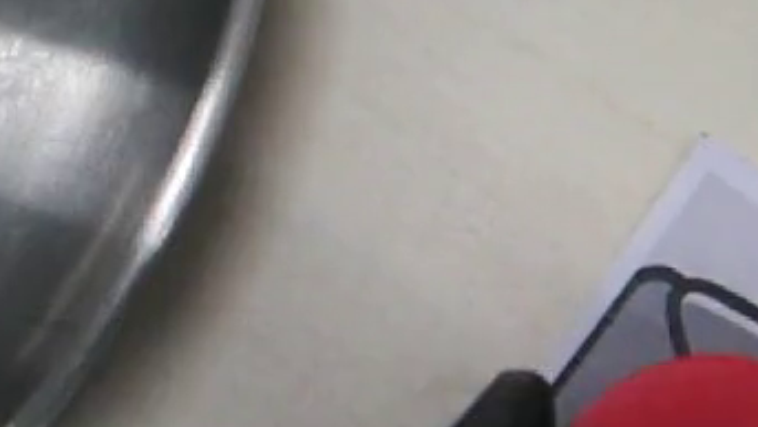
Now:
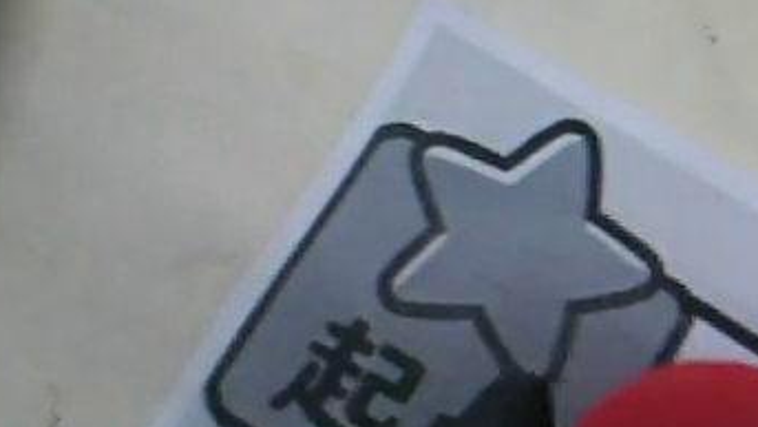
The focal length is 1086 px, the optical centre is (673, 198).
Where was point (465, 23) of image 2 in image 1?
[731, 168]
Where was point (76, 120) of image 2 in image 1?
[343, 235]
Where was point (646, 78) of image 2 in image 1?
out of view
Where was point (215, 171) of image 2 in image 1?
[476, 299]
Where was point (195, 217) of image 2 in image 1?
[454, 344]
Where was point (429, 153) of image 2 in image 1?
[687, 299]
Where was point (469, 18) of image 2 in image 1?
[735, 164]
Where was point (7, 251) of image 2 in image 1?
[269, 362]
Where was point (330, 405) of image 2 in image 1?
out of view
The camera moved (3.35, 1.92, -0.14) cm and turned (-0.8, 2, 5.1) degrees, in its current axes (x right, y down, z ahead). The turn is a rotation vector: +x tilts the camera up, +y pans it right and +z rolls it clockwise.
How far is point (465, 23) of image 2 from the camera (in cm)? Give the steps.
Match in image 1: (731, 168)
Lens distortion: small
Corrected for the turn = (731, 168) rotated by (0.8, -2, -5.1) degrees = (690, 150)
Parallax in x = 690 - 465 = 225 px
Pixels from centre = 690 - 673 = 17 px
Depth = (focal length * move right - pixels from centre * move ahead) / parallax = (1086 * 3.35 - 17 * (-0.14)) / 225 = (3638.1 - (-2.38)) / 225 = 3640.48 / 225 = 16.2 cm
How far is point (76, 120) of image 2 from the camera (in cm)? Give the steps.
Match in image 1: (343, 235)
Lens distortion: small
Corrected for the turn = (343, 235) rotated by (0.8, -2, -5.1) degrees = (305, 251)
Parallax in x = 305 - 76 = 229 px
Pixels from centre = 305 - 673 = -368 px
Depth = (focal length * move right - pixels from centre * move ahead) / parallax = (1086 * 3.35 - (-368) * (-0.14)) / 229 = (3638.1 - 51.52) / 229 = 3586.58 / 229 = 15.7 cm
